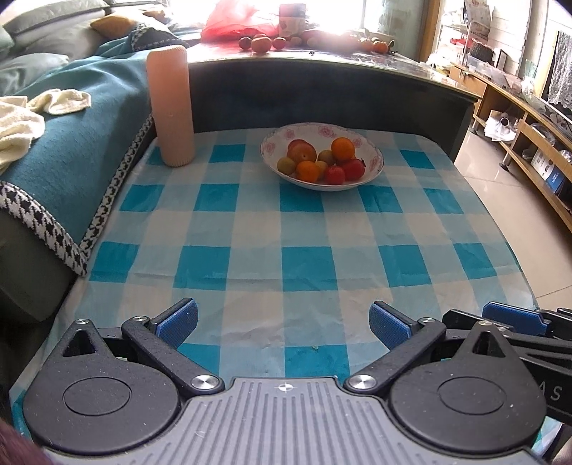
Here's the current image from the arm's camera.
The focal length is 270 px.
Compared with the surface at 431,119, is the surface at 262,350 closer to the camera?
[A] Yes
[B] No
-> A
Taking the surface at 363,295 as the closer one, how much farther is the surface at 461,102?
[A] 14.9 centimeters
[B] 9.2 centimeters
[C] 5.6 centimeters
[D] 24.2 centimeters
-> A
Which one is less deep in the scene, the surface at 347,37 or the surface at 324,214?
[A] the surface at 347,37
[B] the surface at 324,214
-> B
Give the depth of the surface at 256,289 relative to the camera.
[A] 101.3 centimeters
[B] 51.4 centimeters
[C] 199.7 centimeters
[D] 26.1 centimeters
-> D
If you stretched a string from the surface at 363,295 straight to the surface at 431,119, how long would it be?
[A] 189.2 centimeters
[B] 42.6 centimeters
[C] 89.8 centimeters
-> B
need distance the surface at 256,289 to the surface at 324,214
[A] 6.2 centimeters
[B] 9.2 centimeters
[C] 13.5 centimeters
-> C
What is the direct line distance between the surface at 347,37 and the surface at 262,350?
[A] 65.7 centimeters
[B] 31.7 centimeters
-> A
